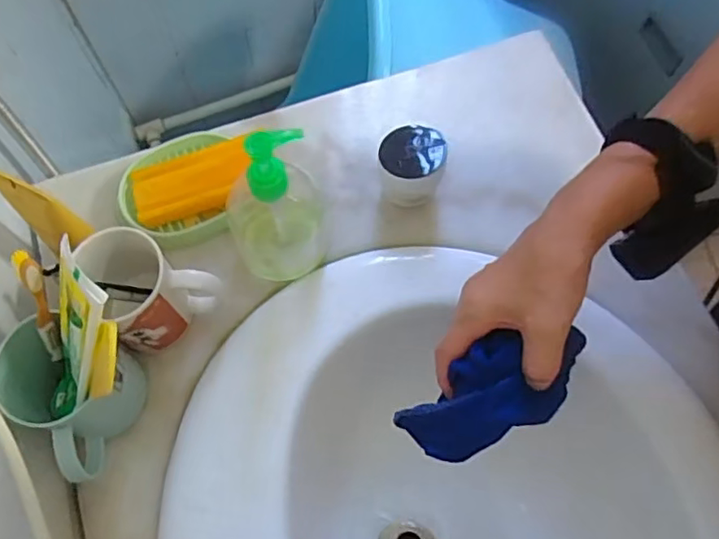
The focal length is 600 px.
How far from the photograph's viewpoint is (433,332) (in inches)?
20.94

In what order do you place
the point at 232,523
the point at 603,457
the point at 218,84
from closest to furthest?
the point at 232,523, the point at 603,457, the point at 218,84

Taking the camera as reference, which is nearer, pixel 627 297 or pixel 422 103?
pixel 627 297

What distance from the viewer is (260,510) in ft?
1.529

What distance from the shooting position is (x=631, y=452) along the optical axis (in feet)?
1.816

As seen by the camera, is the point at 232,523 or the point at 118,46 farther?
the point at 118,46

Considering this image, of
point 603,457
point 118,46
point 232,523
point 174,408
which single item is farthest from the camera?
point 118,46

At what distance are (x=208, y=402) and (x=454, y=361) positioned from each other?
21.3 centimetres

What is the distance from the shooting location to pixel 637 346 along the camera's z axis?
53.9 cm

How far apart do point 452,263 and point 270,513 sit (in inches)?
10.44

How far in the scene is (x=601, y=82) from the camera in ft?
3.175

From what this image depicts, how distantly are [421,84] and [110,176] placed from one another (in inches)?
13.38

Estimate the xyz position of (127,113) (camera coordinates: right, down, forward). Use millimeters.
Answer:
(-530, -354, 1318)

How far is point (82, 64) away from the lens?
1194mm

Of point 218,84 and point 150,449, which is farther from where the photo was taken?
point 218,84

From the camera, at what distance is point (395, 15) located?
1.067 m

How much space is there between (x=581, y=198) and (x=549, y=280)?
0.177ft

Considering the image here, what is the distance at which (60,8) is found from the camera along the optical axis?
1.088 metres

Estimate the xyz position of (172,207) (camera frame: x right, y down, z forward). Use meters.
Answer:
(-0.175, -0.057, 0.542)

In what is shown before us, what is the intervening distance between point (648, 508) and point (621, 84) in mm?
647

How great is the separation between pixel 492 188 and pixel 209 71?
3.224 ft

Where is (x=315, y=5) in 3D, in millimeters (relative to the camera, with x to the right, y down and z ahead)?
(-103, -583, 1345)

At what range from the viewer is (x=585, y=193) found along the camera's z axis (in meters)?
0.386
